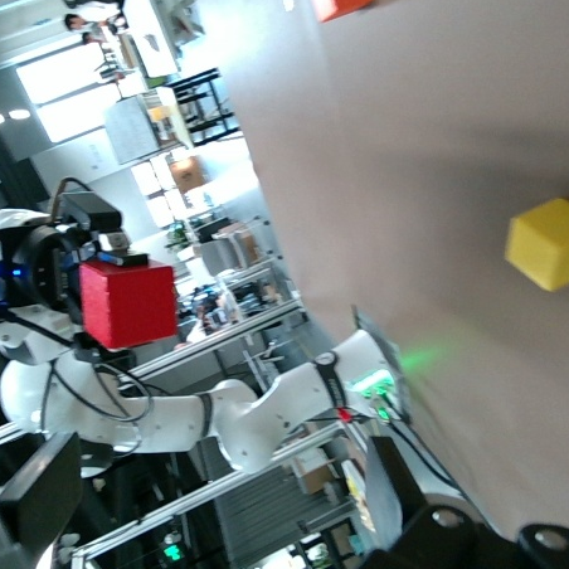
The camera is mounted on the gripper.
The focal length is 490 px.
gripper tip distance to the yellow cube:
33.6 centimetres
